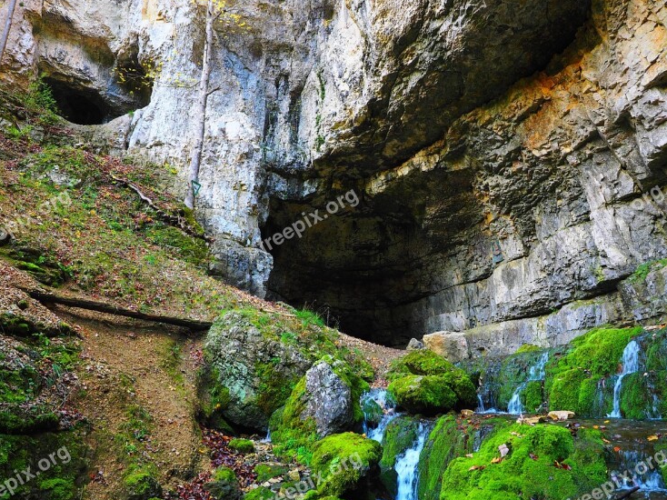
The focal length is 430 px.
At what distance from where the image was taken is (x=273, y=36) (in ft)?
65.3

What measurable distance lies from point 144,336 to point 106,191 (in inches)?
294

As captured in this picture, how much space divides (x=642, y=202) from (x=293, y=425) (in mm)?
11108

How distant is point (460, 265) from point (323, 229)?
657 cm

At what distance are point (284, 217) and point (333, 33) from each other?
8.35 m

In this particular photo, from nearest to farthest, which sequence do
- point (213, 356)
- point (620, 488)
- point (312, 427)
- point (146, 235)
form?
point (620, 488) → point (312, 427) → point (213, 356) → point (146, 235)

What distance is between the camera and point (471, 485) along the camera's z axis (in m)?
4.44

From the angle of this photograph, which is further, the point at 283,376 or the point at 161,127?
the point at 161,127

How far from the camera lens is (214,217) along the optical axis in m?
16.8

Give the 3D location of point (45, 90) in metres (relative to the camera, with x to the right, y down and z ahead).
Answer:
(-12.11, -6.71, 18.26)

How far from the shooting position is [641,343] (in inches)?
286

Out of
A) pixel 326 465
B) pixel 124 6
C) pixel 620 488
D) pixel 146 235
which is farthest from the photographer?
pixel 124 6

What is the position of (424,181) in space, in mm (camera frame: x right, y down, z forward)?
(3691, -2771, 17604)

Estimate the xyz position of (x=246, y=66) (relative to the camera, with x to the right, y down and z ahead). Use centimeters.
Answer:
(-401, -847, 2012)

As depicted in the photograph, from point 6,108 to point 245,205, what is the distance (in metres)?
8.76

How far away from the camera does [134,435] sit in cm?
631

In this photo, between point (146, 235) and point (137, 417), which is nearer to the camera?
point (137, 417)

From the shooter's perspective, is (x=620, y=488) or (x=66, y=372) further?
(x=66, y=372)

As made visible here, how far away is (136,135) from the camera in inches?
715

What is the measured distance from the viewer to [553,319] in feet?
48.0

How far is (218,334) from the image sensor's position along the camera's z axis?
29.7 ft

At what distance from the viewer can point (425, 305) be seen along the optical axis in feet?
70.8

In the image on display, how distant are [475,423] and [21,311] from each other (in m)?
6.96
